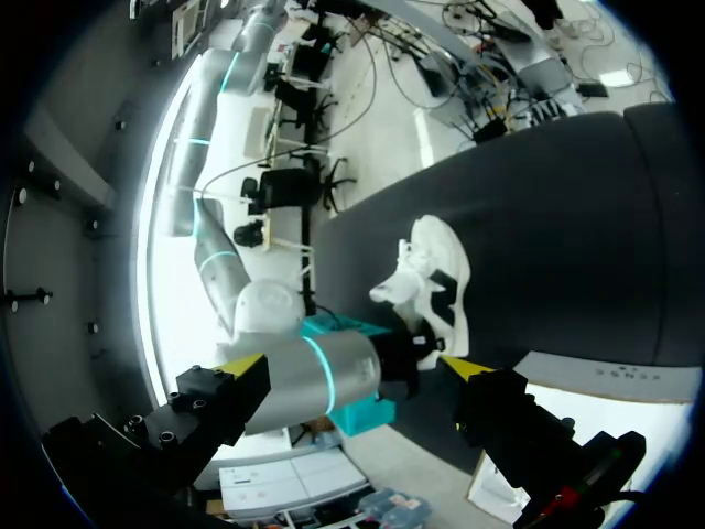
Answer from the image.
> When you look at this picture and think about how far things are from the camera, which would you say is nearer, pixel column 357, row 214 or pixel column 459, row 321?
Going with pixel column 459, row 321.
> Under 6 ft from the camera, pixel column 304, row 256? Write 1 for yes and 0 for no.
0
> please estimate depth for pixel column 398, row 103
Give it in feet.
About 5.3 ft.
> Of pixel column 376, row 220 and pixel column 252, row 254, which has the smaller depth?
It looks like pixel column 376, row 220 is nearer.
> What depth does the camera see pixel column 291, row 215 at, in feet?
It's roughly 11.0 ft from the lens.
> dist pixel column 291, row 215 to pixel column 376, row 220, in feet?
Best guess: 9.8 ft.
